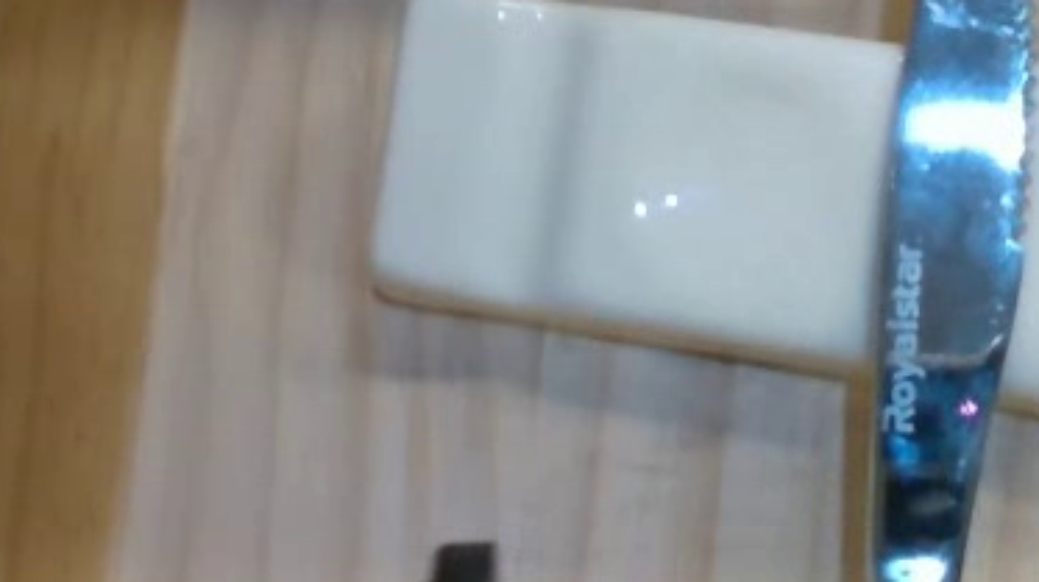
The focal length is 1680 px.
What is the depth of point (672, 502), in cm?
24.0
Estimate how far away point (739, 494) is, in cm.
23.8
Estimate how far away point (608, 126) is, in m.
0.231
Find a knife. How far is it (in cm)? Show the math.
Location: (956, 165)
Endpoints: (881, 275), (1020, 284)
Size in pixels = sqrt((1020 - 881)^2 + (284 - 275)^2) = 139 px
Real size ≈ 1.7 cm
Distance from the camera = focal length * real size / size in pixels = 1680 * 1.7 / 139 = 20.5 cm
